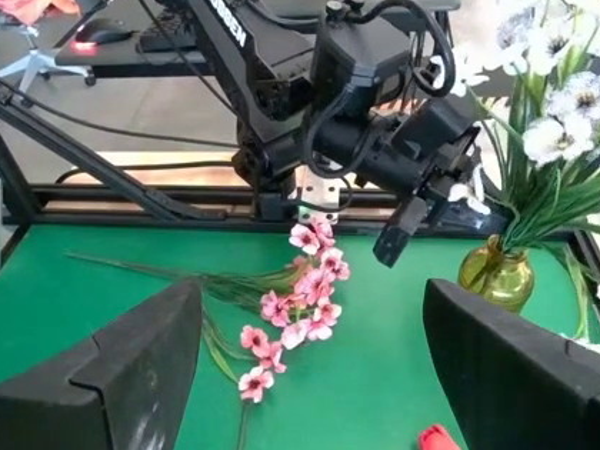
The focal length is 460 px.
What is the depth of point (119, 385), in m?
0.064
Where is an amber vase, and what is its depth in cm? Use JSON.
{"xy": [496, 270], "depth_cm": 41.7}
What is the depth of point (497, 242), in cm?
41.0
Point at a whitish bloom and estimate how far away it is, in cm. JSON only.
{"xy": [556, 140], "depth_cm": 28.0}
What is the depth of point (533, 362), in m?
0.067
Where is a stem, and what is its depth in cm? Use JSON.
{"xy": [245, 406], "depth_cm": 45.4}
